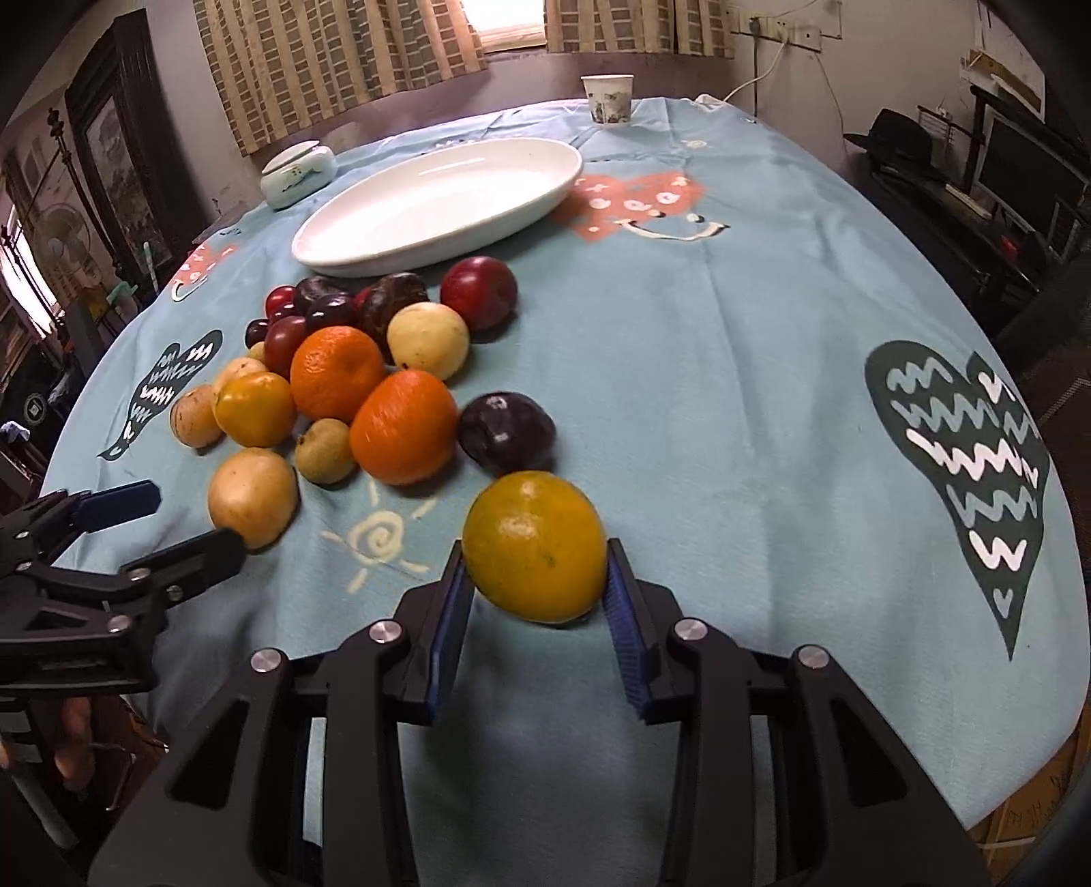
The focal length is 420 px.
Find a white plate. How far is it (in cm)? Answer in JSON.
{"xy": [452, 201], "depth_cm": 32.4}
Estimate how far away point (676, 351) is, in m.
0.182
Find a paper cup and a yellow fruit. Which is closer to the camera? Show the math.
Paper cup: at (607, 91), depth ~ 40.2 cm
Yellow fruit: at (532, 534), depth ~ 9.7 cm
Comparison: 9.7 < 40.2
Closer: yellow fruit
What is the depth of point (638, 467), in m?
0.149
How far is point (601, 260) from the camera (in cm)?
23.8
